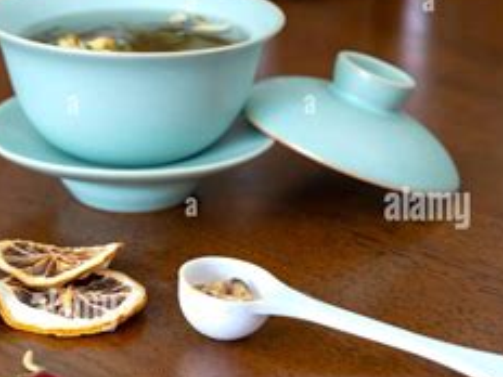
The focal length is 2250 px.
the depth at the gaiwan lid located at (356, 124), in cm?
Somewhere near 74.1 cm.
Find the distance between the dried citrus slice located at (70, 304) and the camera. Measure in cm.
Around 68.0 cm.
